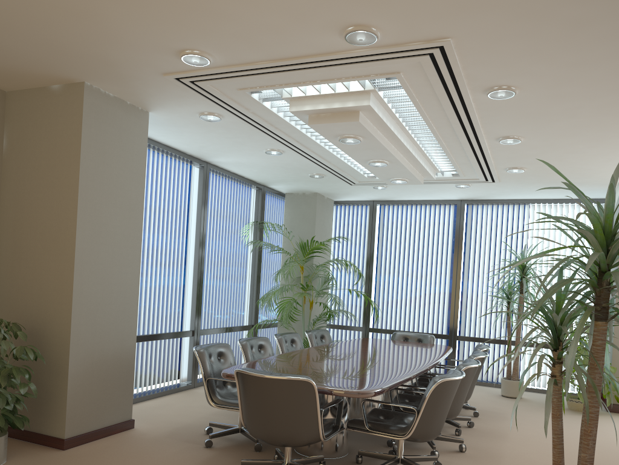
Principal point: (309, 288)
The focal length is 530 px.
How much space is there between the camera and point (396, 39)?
332 cm

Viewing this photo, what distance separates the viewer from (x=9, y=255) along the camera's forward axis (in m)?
4.71

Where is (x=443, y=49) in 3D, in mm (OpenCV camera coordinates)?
(862, -1532, 3418)

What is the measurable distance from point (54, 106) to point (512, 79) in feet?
12.1

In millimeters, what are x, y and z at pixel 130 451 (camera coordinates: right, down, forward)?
(-1499, 1358, 4458)

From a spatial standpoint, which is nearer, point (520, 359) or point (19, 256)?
point (19, 256)

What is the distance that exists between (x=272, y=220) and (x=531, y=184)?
4189 mm

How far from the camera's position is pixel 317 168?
7.12 metres

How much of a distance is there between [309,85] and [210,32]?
99cm

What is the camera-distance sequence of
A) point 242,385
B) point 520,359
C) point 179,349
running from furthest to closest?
1. point 520,359
2. point 179,349
3. point 242,385

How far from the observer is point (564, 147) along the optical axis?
5470 millimetres

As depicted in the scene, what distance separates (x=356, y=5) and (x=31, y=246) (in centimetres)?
335

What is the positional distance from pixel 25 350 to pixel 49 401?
52 centimetres

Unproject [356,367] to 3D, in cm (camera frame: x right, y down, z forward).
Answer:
(44, 72, 491)

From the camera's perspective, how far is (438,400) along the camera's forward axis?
13.1 feet

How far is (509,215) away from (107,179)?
254 inches

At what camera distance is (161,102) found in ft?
15.8

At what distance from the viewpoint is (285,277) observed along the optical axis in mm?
9215

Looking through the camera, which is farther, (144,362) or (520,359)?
(520,359)

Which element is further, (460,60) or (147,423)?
(147,423)

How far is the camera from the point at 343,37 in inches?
130

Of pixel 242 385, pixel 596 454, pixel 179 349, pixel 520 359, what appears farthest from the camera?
pixel 520 359

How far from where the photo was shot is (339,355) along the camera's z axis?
565 cm
